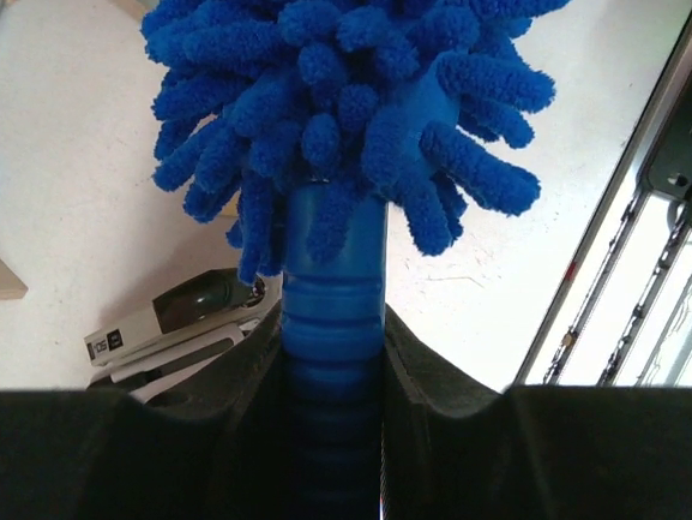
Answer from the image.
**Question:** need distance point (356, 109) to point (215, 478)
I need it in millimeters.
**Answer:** About 66 millimeters

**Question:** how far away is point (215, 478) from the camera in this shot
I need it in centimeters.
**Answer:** About 5.6 centimeters

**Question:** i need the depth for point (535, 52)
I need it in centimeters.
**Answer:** About 31.8 centimeters

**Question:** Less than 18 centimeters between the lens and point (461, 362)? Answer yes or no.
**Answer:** No

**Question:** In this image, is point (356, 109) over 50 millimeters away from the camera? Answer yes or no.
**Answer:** Yes

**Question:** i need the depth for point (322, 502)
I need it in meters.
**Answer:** About 0.106 meters

